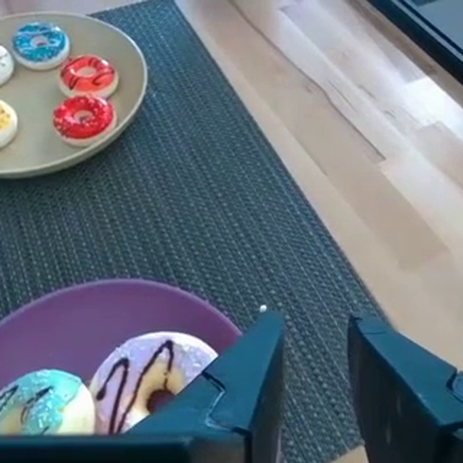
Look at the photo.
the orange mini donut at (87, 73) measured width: 1.9 in
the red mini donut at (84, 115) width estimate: 1.9 in
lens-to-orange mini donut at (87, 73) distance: 16.1 in
